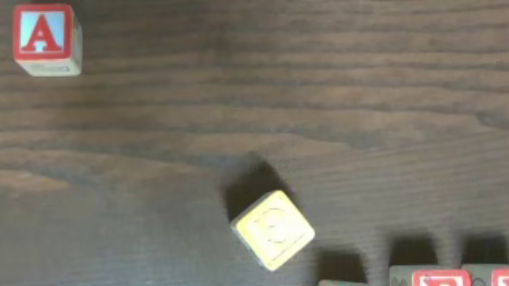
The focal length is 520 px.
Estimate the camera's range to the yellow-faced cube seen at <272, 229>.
260 millimetres.

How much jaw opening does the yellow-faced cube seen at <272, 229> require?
31 millimetres.

